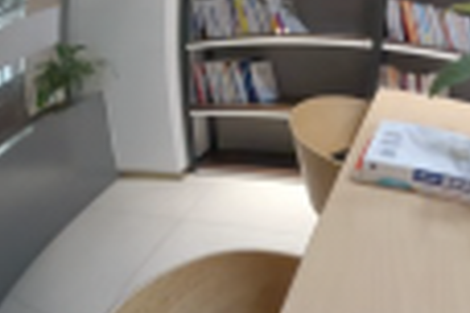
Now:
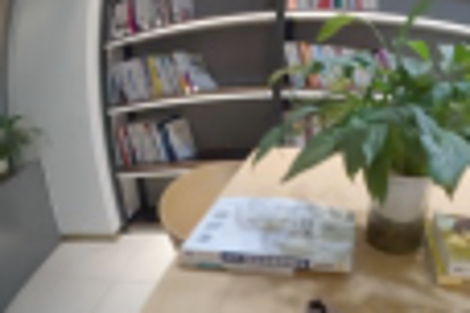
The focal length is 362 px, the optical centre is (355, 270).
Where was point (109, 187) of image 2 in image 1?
[180, 124]
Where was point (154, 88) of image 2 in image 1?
[240, 27]
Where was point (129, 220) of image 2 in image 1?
[198, 160]
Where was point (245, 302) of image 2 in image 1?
[452, 226]
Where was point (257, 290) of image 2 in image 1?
[459, 215]
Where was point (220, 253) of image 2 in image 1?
[413, 169]
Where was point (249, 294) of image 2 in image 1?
[452, 218]
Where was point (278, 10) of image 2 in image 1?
out of view
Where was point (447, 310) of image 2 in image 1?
out of view
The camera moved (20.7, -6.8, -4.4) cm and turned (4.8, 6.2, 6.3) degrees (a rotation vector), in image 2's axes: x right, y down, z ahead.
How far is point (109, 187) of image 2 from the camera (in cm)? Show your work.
Same point in image 1: (180, 124)
Lens distortion: too large to triangulate
Estimated depth ≈ 176.3 cm
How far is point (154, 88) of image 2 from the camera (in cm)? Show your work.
Same point in image 1: (240, 27)
Lens distortion: too large to triangulate
Estimated depth ≈ 156.8 cm
